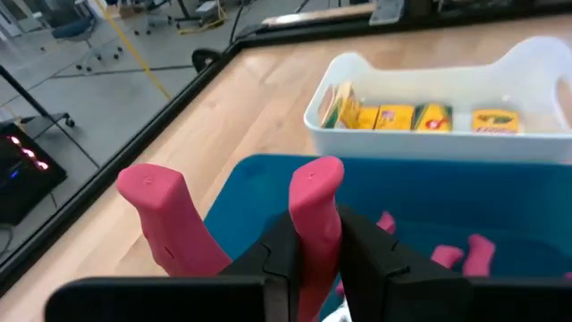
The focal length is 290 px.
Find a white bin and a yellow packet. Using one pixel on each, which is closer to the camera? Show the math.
White bin: at (519, 79), depth ~ 26.2 cm
Yellow packet: at (396, 114), depth ~ 31.0 cm
Depths: 26.2 < 31.0
Closer to the camera: white bin
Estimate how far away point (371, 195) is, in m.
0.238
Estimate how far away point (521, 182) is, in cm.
19.2
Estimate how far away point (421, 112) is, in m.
0.307
